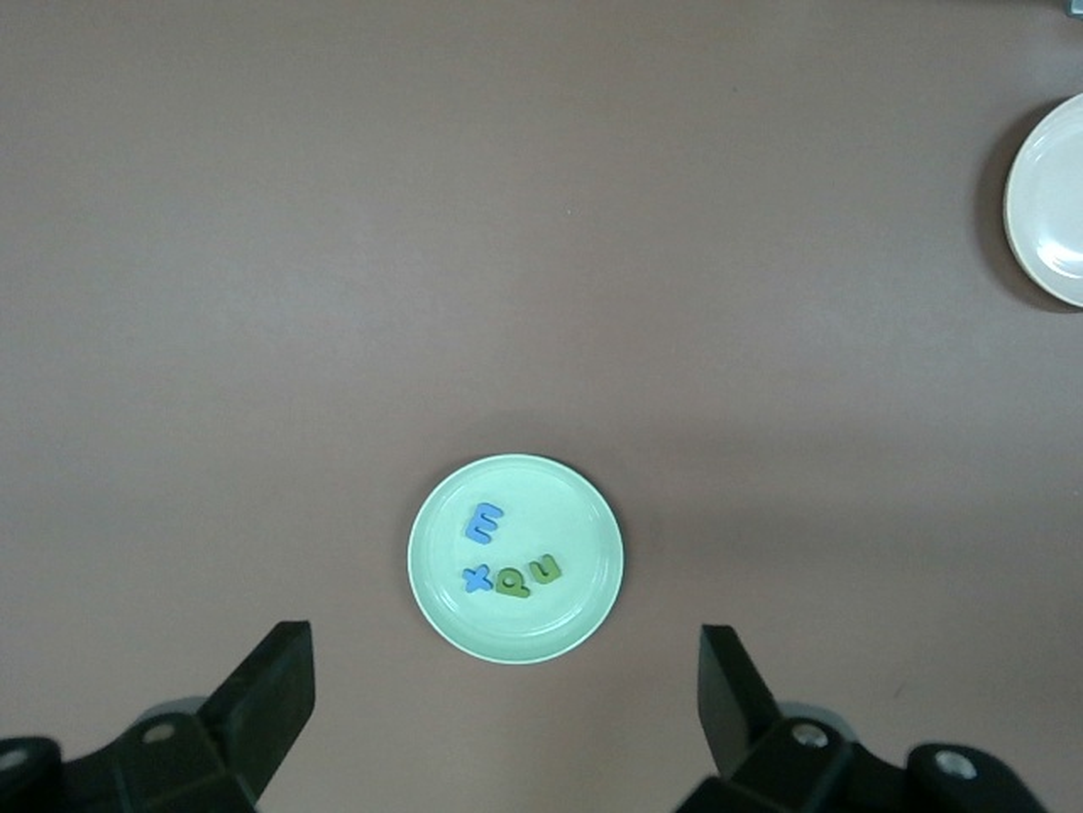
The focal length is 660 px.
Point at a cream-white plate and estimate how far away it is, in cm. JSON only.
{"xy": [1050, 202], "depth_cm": 59.6}
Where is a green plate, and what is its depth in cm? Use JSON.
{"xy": [569, 617], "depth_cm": 62.7}
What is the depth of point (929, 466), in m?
0.628
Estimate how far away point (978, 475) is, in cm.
62.9
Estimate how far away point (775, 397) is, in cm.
62.1
